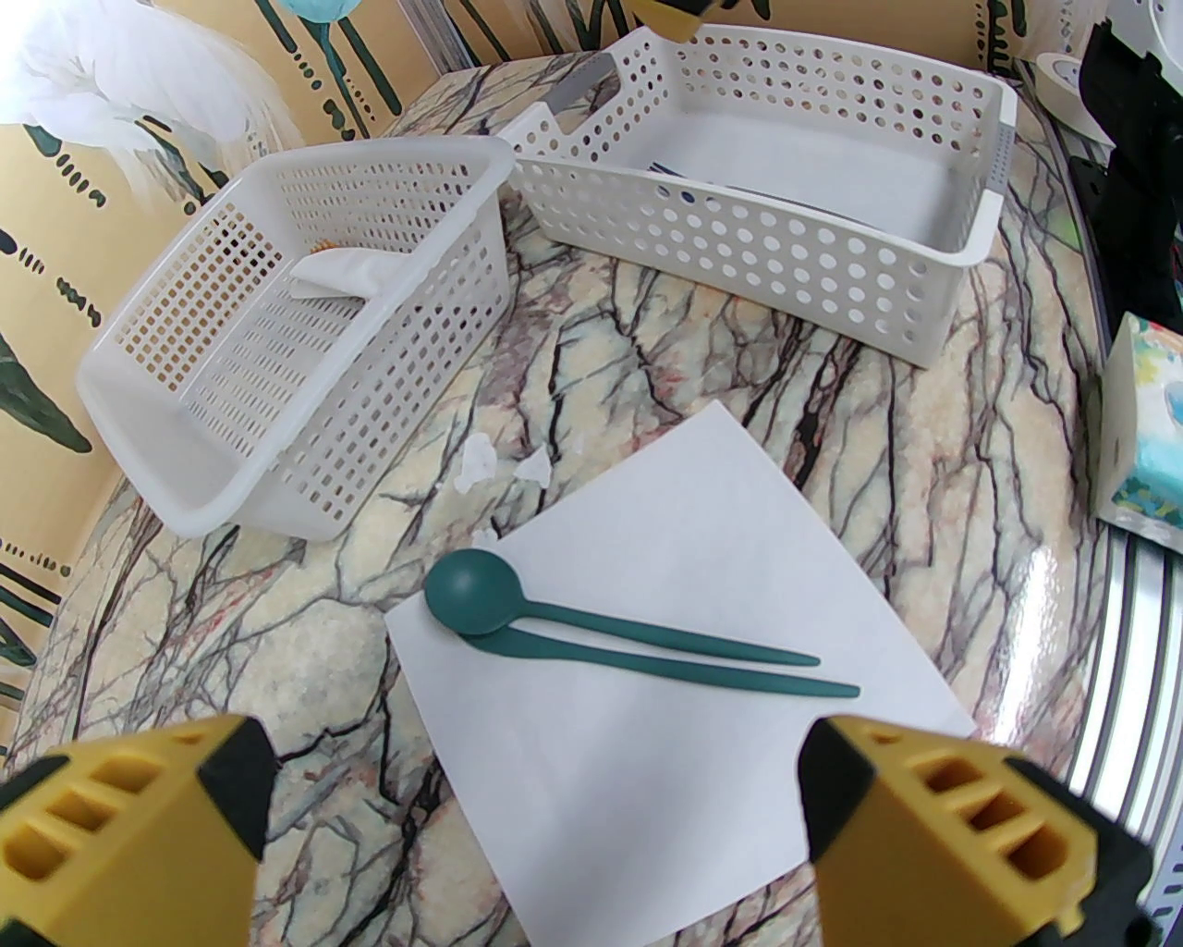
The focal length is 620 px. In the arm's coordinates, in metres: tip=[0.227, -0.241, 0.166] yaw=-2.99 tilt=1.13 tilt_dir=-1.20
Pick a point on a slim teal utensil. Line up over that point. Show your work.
Slim teal utensil: at (506, 643)
Spot straight below the gripper: (672, 780)
Error right in the picture: about -0.068 m
Error up in the picture: about 0.069 m
Picture right, in the arm's axes = (cos(yaw), sin(yaw)) = (cos(-2.99), sin(-2.99)) = (-0.989, -0.151)
Picture up, in the arm's axes = (-sin(yaw), cos(yaw)) = (0.151, -0.989)
Move = error right * picture right + error up * picture up = -0.068 * (-0.989, -0.151) + 0.069 * (0.151, -0.989) = (0.078, -0.058) m
New position = tip + move = (0.227, -0.241) + (0.078, -0.058) = (0.305, -0.299) m
Length of the move = sqrt(0.078^2 + (-0.058)^2) = 0.097 m
Lined up before the move (within 0.02 m)? 0.097 >= 0.02, so no
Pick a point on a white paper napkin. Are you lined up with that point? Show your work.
White paper napkin: at (626, 804)
Spot straight below the gripper: (672, 780)
Error right in the picture: about -0.019 m
Error up in the picture: about -0.008 m
Picture right, in the arm's axes = (cos(yaw), sin(yaw)) = (cos(-2.99), sin(-2.99)) = (-0.989, -0.151)
Picture up, in the arm's axes = (-sin(yaw), cos(yaw)) = (0.151, -0.989)
Move = error right * picture right + error up * picture up = -0.019 * (-0.989, -0.151) + (-0.008) * (0.151, -0.989) = (0.018, 0.011) m
New position = tip + move = (0.227, -0.241) + (0.018, 0.011) = (0.245, -0.230) m
Length of the move = sqrt(0.018^2 + 0.011^2) = 0.021 m
Lined up (within 0.02 m)? 0.021 >= 0.02, so no
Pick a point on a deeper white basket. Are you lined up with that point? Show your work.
Deeper white basket: at (244, 402)
Spot straight below the gripper: (672, 780)
Error right in the picture: about -0.288 m
Error up in the picture: about 0.274 m
Picture right, in the arm's axes = (cos(yaw), sin(yaw)) = (cos(-2.99), sin(-2.99)) = (-0.989, -0.151)
Picture up, in the arm's axes = (-sin(yaw), cos(yaw)) = (0.151, -0.989)
Move = error right * picture right + error up * picture up = -0.288 * (-0.989, -0.151) + 0.274 * (0.151, -0.989) = (0.326, -0.227) m
New position = tip + move = (0.227, -0.241) + (0.326, -0.227) = (0.553, -0.468) m
Length of the move = sqrt(0.326^2 + (-0.227)^2) = 0.397 m
Lined up (within 0.02 m)? 0.397 >= 0.02, so no
